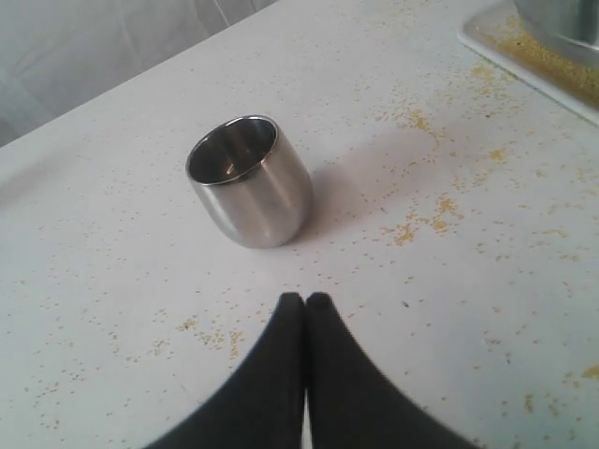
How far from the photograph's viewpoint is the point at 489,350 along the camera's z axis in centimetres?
22.8

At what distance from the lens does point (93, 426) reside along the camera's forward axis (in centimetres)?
28.4

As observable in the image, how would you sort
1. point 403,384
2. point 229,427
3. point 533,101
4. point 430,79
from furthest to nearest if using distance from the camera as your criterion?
1. point 430,79
2. point 533,101
3. point 403,384
4. point 229,427

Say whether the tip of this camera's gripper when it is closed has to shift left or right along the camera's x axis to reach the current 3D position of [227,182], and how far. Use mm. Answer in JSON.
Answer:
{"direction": "left", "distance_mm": 44}

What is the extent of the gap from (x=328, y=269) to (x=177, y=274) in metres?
0.122

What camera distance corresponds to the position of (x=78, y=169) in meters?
0.541

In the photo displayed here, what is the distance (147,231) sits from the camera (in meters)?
0.402

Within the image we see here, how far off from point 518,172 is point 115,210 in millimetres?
351

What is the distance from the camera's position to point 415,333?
0.247 meters

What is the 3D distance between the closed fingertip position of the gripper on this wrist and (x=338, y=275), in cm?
17.5

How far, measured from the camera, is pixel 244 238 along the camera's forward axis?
0.311 meters

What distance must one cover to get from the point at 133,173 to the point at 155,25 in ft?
1.118

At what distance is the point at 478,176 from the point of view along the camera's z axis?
12.13 inches

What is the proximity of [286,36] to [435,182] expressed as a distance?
34.0 centimetres

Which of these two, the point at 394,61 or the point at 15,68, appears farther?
the point at 15,68

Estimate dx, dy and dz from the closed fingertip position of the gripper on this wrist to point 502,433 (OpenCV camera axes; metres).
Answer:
(0.087, 0.068, 0.082)

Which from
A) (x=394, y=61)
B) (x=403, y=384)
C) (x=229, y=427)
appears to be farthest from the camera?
(x=394, y=61)

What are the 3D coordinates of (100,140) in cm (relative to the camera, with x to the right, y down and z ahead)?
(-24.5, -7.9, 57.6)

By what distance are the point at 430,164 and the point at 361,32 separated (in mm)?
238

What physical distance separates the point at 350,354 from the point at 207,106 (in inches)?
18.69

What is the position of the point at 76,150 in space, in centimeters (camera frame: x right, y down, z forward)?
(-27.9, -6.8, 58.5)

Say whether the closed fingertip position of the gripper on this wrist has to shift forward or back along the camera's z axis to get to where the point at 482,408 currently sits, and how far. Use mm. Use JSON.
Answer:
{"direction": "forward", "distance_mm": 92}

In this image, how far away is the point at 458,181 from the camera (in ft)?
1.023

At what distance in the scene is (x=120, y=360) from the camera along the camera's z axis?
31.1 centimetres

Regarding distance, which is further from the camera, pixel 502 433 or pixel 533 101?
pixel 533 101

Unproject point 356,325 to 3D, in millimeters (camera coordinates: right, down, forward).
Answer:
(33, 69, 264)

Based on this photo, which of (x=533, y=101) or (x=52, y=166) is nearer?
(x=533, y=101)
